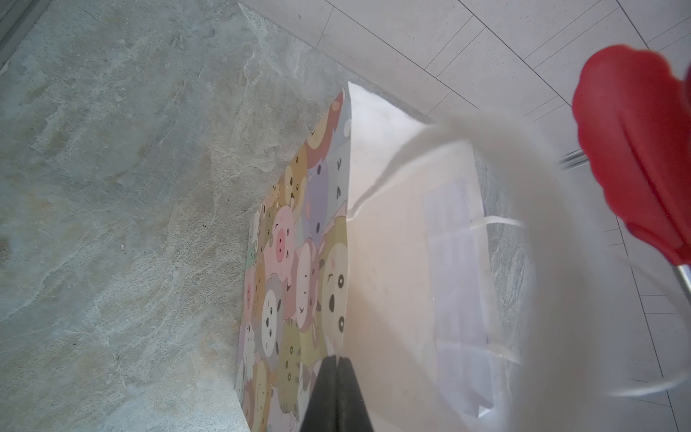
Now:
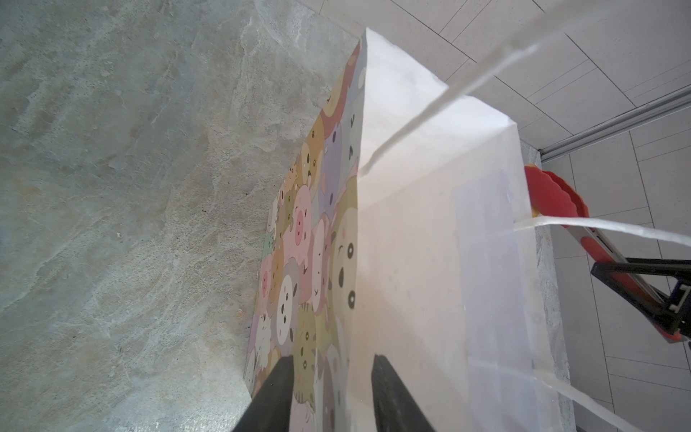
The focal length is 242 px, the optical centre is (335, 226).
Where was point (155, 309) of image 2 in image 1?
[153, 318]
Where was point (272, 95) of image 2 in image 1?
[271, 120]
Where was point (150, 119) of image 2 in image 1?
[158, 140]
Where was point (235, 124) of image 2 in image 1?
[236, 146]
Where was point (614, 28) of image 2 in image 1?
[577, 70]
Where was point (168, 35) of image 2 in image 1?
[178, 65]
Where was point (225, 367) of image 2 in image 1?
[219, 377]
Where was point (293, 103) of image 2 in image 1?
[290, 127]
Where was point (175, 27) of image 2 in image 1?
[185, 58]
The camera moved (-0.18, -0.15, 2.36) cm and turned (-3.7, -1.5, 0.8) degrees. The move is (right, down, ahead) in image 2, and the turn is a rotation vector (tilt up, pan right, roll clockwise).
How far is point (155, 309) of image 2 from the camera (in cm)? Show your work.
Match in image 1: (153, 318)
Lens distortion: small
Without the rotation = (153, 318) rotated by (3.7, 1.5, -0.8) degrees = (168, 301)
Disparity in x = 168 − 155 = 13 px
Pixels from centre = 168 − 335 = -167 px
Depth = (focal length × move right − pixels from centre × move ahead) / disparity = (242 × (-0.18) − (-167) × 2.36) / 13 = (-43.56 − (-394.12)) / 13 = 350.56 / 13 = 27.0 cm
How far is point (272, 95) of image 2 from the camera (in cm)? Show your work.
Match in image 1: (271, 120)
Lens distortion: small, but non-square pixels can throw off triangulation
Estimated depth ≈ 38.5 cm
